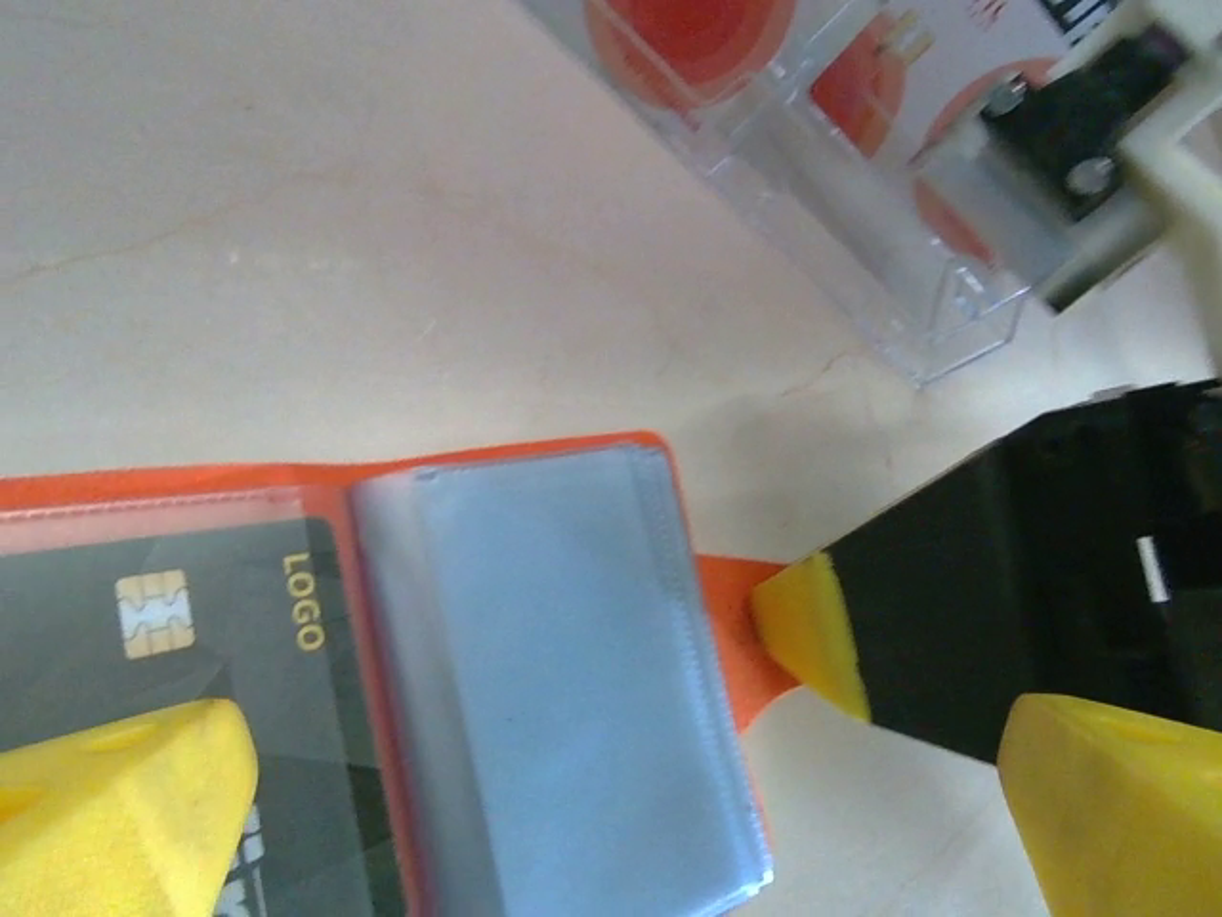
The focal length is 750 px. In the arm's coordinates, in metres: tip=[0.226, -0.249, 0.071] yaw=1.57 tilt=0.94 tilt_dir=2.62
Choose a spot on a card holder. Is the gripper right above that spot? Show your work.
Card holder: at (533, 669)
Where the gripper would land: (474, 731)
Offset right in the picture: about 0.010 m
Offset up in the picture: about 0.010 m
Picture right, in the arm's axes = (cos(yaw), sin(yaw)) = (cos(1.57), sin(1.57)) = (0.001, 1.000)
Picture up, in the arm's axes = (-sin(yaw), cos(yaw)) = (-1.000, 0.001)
Move = offset right * picture right + offset up * picture up = 0.010 * (0.001, 1.000) + 0.010 * (-1.000, 0.001) = (-0.010, 0.010) m
Target = tip + move = (0.226, -0.249) + (-0.010, 0.010) = (0.216, -0.239) m
Length of the move = sqrt((-0.010)^2 + 0.010^2) = 0.014 m
Lined up (within 0.02 m)? 0.014 < 0.02, so yes
